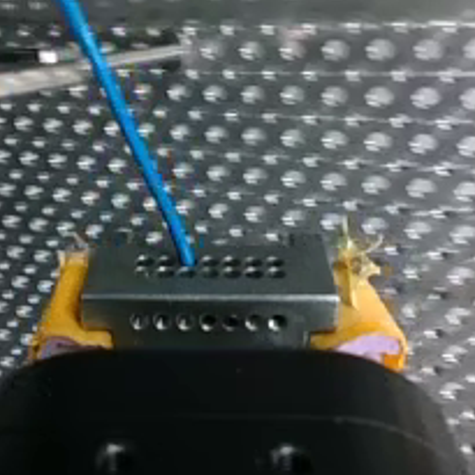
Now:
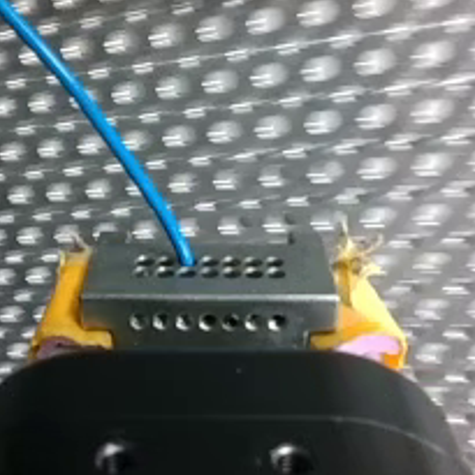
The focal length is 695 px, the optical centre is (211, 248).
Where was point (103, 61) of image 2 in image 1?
hidden
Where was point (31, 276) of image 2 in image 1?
hidden
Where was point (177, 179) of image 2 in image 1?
hidden
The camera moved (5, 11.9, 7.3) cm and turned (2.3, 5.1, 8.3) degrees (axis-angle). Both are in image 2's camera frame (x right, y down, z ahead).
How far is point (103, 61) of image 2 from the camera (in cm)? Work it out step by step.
Match in image 1: hidden, so can't triangulate
Estimated depth ≈ 29.6 cm
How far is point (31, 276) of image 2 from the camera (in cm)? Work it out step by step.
Match in image 1: hidden, so can't triangulate
Estimated depth ≈ 34.5 cm
